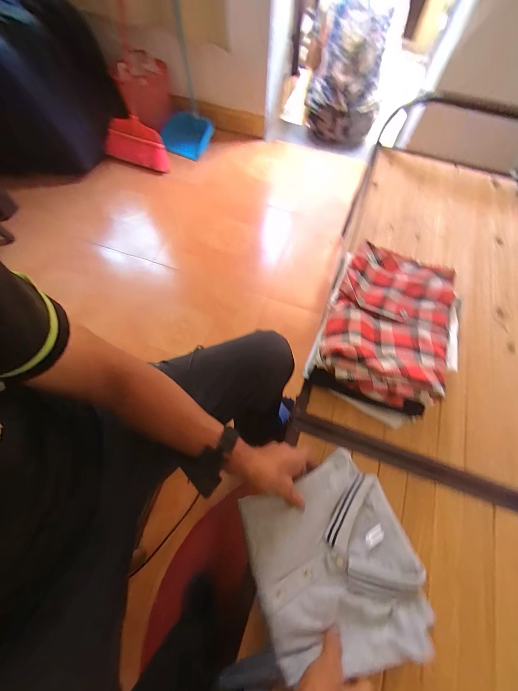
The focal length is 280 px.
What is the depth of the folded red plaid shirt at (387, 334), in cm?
51.8
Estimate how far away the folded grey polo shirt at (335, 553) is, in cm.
41.2
